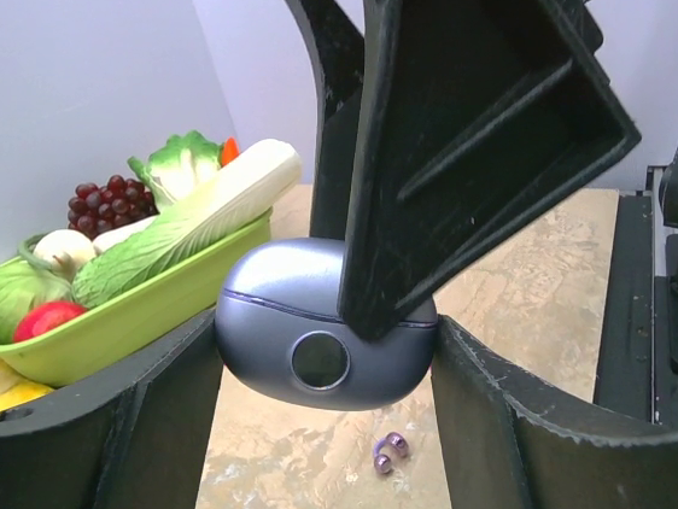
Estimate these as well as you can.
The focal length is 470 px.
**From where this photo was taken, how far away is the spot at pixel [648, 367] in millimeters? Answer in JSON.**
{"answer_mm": 372}

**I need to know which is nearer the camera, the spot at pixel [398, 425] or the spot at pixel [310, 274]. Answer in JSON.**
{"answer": "spot at pixel [310, 274]"}

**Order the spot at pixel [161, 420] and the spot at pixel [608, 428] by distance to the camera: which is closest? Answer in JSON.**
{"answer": "spot at pixel [608, 428]"}

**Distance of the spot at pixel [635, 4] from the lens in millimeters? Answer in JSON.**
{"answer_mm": 541}

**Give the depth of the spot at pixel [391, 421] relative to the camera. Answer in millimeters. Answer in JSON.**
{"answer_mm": 372}

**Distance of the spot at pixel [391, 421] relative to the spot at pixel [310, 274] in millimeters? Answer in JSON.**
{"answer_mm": 280}

